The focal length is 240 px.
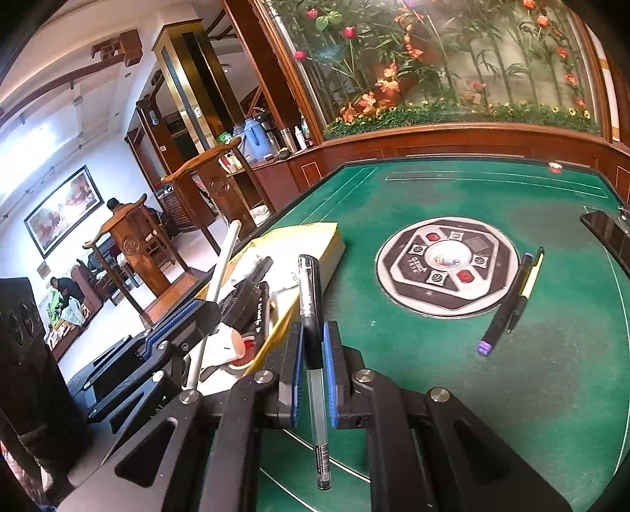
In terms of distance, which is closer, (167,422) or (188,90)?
(167,422)

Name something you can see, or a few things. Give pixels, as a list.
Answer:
- clear black-capped pen [311,299]

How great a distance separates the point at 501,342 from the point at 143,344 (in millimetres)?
287

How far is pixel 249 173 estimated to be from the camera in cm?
115.8

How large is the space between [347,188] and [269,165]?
3.934 feet

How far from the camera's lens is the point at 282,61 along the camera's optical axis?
111.9 cm

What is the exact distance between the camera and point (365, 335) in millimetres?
235

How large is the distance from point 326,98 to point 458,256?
1.451 meters

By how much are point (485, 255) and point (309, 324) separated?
253 millimetres

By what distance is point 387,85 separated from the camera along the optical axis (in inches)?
37.96

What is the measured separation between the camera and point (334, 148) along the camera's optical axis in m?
1.398

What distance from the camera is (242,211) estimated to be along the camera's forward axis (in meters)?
1.156

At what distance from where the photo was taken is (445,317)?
214 millimetres

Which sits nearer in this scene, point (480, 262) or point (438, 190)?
point (480, 262)

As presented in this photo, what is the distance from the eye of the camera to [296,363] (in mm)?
86

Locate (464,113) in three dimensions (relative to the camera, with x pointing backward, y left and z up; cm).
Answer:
(-86.5, -75.7, 76.2)

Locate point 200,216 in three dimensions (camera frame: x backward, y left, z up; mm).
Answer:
(-3566, 1836, 792)

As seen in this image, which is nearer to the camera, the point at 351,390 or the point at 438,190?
the point at 351,390
